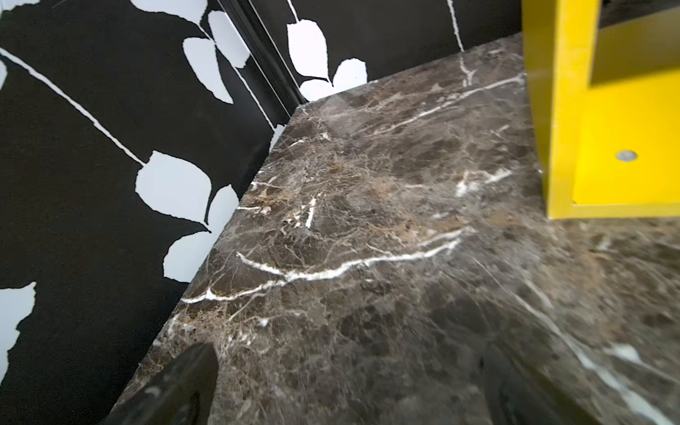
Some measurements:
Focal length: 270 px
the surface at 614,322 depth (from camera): 13.3 cm.
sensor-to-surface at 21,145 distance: 23.8 cm.
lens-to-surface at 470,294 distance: 17.2 cm.
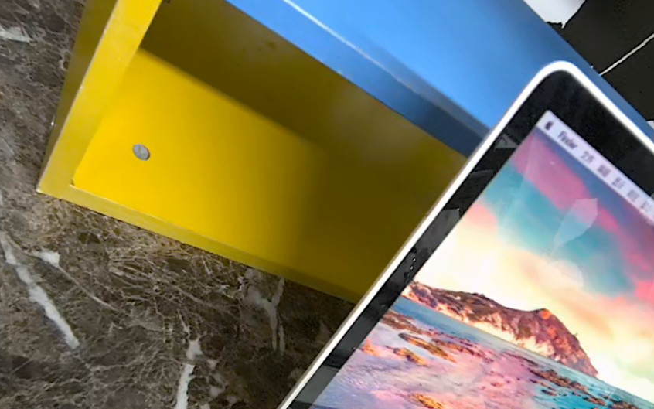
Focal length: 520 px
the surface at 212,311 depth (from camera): 27.4 cm.
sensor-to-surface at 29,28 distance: 29.2 cm.
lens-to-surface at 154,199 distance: 27.4 cm.
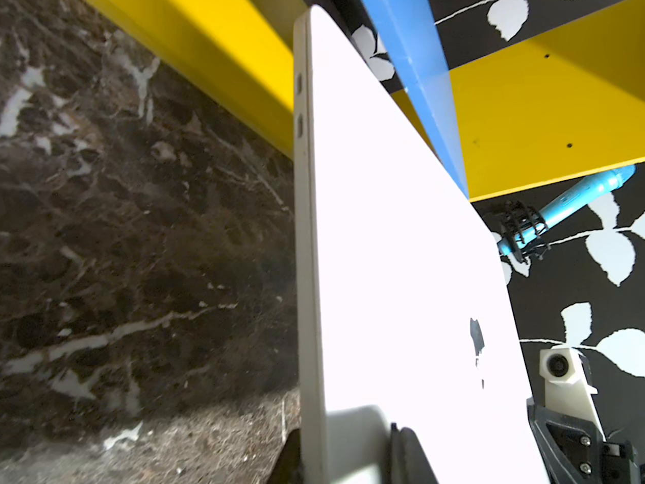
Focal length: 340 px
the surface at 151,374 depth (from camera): 19.0 cm.
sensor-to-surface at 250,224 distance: 28.0 cm.
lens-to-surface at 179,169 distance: 23.3 cm.
